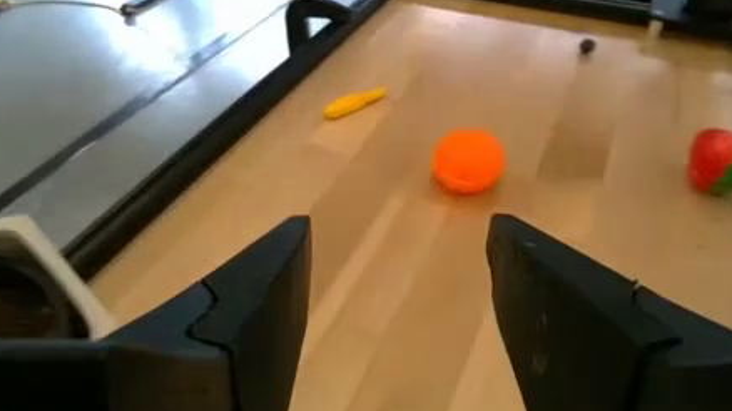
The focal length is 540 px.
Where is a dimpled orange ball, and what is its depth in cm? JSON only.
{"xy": [470, 157], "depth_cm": 39.7}
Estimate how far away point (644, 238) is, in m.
0.365
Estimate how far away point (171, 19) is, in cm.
253.3
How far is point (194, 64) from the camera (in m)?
2.193
